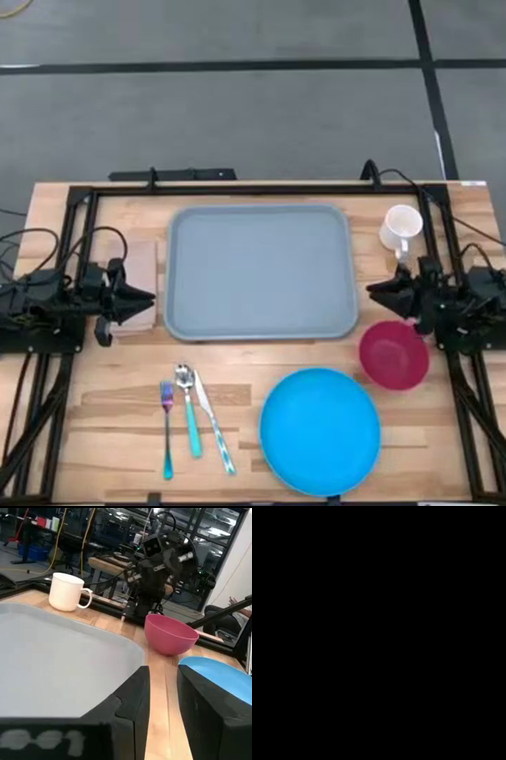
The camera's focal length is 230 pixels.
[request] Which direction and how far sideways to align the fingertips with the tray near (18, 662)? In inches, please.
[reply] Left 9.4 inches
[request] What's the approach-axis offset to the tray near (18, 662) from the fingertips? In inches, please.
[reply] Approx. 10.4 inches
